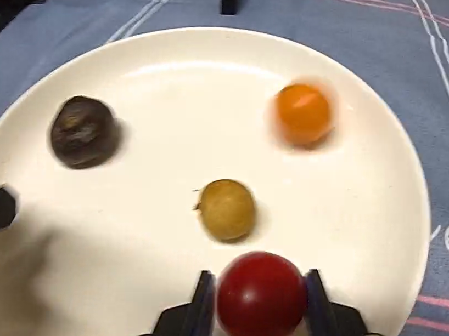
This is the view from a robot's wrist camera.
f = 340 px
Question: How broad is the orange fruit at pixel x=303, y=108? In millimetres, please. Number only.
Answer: 30

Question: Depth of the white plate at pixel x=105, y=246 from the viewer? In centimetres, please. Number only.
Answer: 15.8

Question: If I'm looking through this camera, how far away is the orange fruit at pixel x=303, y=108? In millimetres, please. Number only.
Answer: 173

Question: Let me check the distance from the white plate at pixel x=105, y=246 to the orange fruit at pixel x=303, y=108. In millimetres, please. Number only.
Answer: 126

